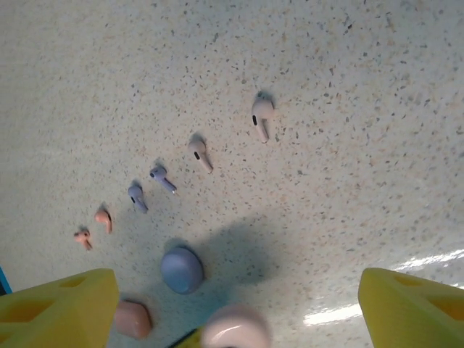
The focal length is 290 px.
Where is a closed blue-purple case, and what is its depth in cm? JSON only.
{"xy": [181, 270], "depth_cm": 28.2}
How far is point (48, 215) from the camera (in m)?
0.45
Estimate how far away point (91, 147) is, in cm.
35.0
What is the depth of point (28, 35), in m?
0.37
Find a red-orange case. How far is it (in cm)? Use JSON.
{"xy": [133, 320], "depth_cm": 34.9}
